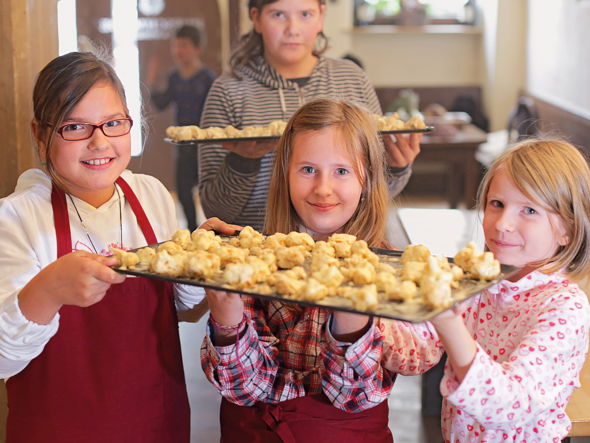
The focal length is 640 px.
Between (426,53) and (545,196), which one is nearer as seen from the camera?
(545,196)

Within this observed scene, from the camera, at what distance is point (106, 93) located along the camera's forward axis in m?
1.30

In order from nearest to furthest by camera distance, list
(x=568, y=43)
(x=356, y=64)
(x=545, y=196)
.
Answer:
(x=545, y=196) < (x=356, y=64) < (x=568, y=43)

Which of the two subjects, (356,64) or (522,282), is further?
(356,64)

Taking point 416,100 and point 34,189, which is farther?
point 416,100

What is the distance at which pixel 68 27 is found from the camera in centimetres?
203

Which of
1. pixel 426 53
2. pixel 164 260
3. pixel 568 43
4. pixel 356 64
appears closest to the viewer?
pixel 164 260

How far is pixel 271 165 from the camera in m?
1.70

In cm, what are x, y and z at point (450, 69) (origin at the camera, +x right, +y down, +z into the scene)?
(177, -173, 723)

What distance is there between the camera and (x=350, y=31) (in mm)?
6858

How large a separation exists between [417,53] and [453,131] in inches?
99.5

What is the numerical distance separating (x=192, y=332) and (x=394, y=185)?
194cm

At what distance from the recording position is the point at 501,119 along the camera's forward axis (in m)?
6.90

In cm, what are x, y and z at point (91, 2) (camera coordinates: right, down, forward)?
(-188, -203, 587)

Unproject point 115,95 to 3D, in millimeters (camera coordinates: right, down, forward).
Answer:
(-375, -264, 1324)

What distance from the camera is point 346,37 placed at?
6831mm

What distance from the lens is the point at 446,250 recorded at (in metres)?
2.31

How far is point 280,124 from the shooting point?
186 centimetres

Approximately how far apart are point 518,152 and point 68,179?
0.91 m

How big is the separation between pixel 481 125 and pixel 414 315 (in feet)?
21.6

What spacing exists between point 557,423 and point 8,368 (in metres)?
1.04

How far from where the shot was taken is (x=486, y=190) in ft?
4.42

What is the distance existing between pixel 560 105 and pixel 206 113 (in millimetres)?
4075
